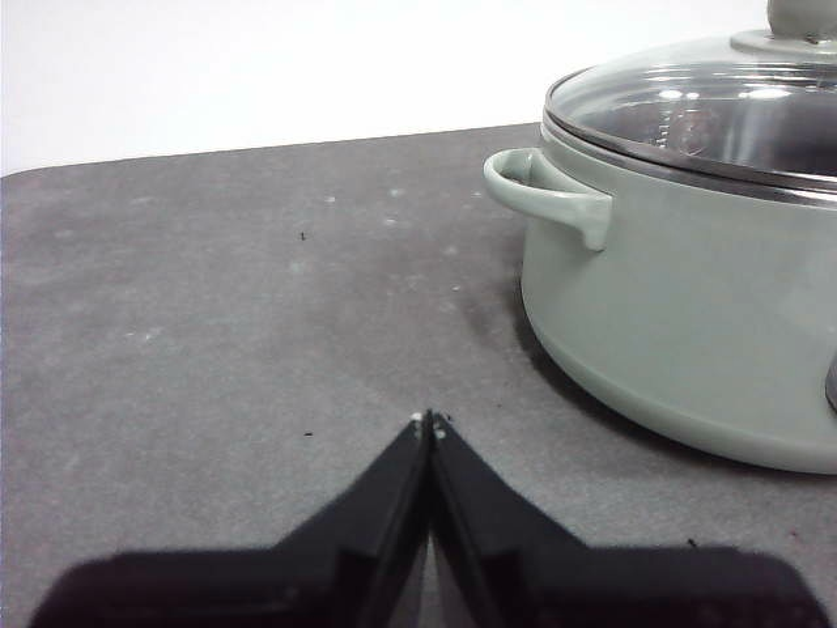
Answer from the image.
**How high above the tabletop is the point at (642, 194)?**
approximately 12.7cm

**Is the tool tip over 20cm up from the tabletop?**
no

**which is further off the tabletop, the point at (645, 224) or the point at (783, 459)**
the point at (645, 224)

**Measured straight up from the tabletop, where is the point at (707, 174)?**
approximately 13.9cm

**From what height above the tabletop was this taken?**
approximately 21.5cm

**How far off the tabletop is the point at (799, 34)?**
approximately 17.2cm

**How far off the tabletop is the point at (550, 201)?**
approximately 12.1cm

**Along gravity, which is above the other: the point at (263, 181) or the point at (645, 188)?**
the point at (645, 188)

